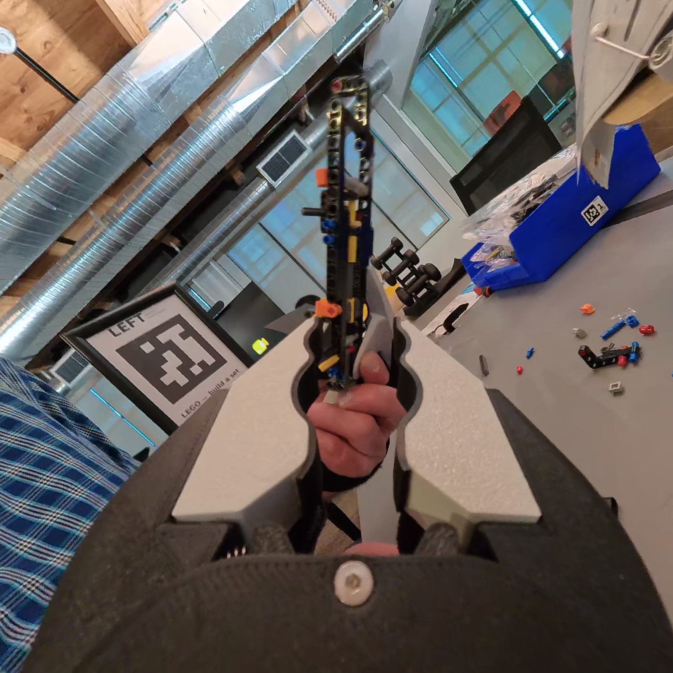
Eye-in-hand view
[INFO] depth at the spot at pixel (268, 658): 4.1 cm
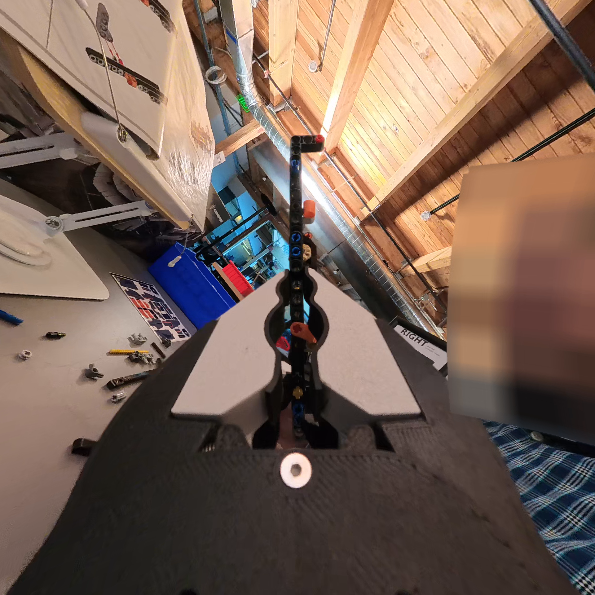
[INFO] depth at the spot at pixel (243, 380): 7.2 cm
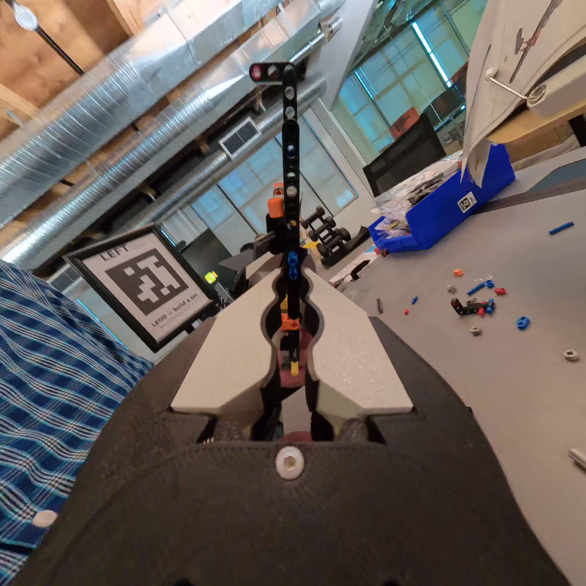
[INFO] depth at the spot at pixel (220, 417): 6.2 cm
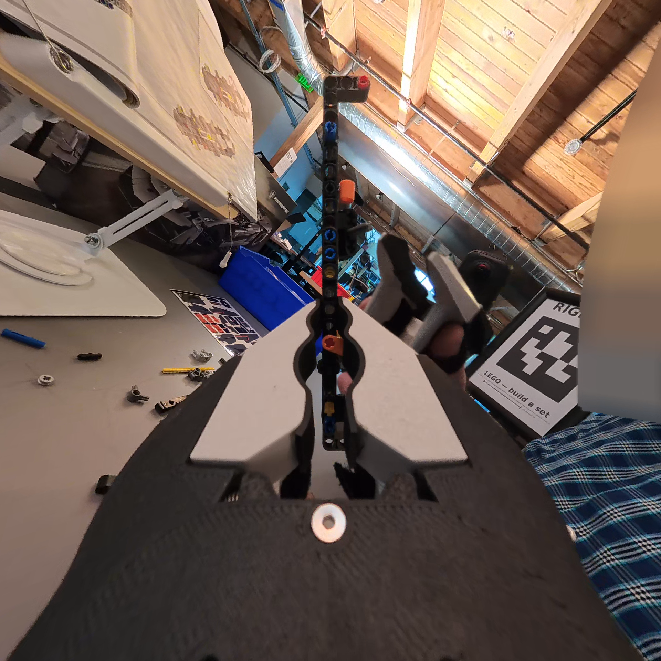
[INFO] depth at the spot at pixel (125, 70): 19.0 cm
